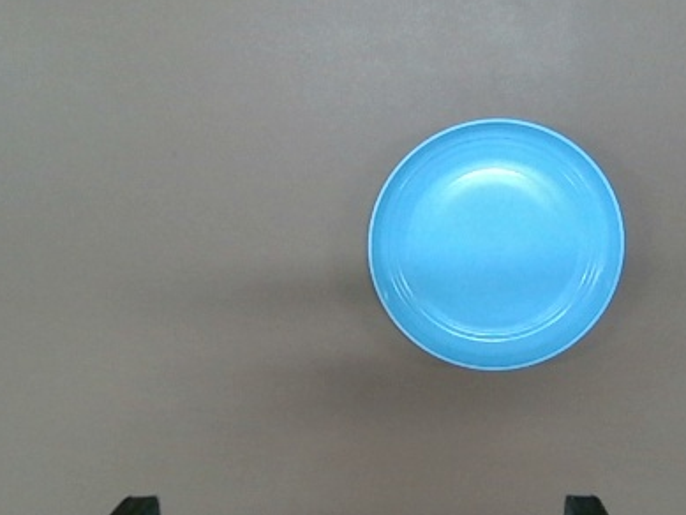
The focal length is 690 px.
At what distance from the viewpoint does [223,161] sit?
0.563 m

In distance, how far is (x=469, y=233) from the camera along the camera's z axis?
1.769 ft

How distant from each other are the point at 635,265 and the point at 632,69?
15.4 cm

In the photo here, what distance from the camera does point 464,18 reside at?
51.6 cm

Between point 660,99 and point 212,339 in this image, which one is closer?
point 660,99

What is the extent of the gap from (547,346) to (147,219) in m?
0.342

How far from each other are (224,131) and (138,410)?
25.4 centimetres

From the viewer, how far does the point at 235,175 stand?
0.563 meters

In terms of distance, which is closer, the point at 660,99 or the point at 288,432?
the point at 660,99

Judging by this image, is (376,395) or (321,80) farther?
(376,395)

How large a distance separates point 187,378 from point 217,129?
21.3 cm

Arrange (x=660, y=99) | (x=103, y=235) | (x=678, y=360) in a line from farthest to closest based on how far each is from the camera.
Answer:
(x=103, y=235) > (x=678, y=360) > (x=660, y=99)

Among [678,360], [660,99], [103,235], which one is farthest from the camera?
[103,235]

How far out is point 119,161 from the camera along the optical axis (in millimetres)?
575

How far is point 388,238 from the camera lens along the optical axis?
0.541m

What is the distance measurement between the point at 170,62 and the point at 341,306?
23.7cm

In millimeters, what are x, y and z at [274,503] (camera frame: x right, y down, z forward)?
(-60, 217, 612)

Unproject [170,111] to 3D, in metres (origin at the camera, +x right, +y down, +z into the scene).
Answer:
(-0.137, -0.117, 0.561)

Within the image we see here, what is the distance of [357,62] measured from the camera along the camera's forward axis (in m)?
0.534

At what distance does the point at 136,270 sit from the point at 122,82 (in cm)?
15.4

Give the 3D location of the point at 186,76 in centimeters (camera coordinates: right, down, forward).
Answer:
(-12.3, -14.3, 55.4)

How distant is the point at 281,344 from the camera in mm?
584

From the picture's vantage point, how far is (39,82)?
571 millimetres
